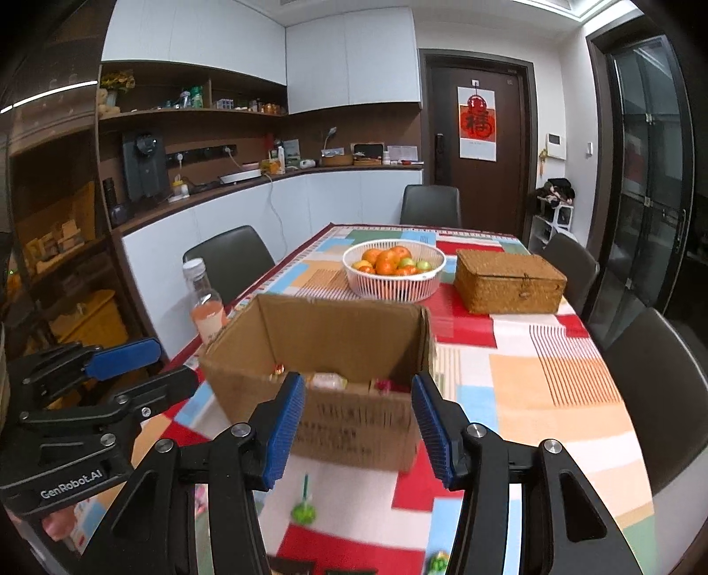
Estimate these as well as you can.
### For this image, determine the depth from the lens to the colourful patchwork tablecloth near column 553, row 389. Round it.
Approximately 35 centimetres.

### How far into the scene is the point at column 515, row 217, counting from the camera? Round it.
214 centimetres or so.

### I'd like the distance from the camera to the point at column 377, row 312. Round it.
Looks like 34 centimetres.

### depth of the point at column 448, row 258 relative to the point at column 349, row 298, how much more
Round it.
19 centimetres more distance.

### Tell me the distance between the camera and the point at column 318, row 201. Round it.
It's roughly 206 centimetres from the lens.

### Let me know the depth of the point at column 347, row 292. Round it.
67 centimetres or so.

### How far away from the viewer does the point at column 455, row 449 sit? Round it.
Roughly 7 centimetres from the viewpoint.

